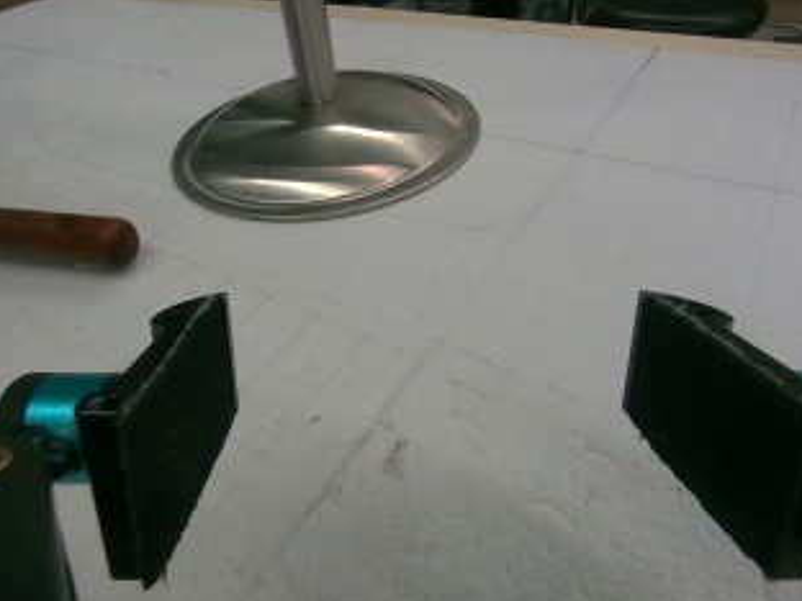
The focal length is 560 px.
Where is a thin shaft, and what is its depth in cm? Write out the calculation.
Pixel: (299, 26)
Edge pixels: (290, 53), (331, 44)
Span in the image = √((331 - 290)² + (53 - 44)²) = 42 px
Real span ≈ 1.8 cm
Distance from the camera = focal length × real span / span in the image = 560 × 1.8 / 42 = 24.0 cm
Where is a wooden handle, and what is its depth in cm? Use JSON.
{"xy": [93, 240], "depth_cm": 20.0}
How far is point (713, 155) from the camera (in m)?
0.225
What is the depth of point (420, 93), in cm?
27.6
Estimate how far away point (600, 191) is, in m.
0.215
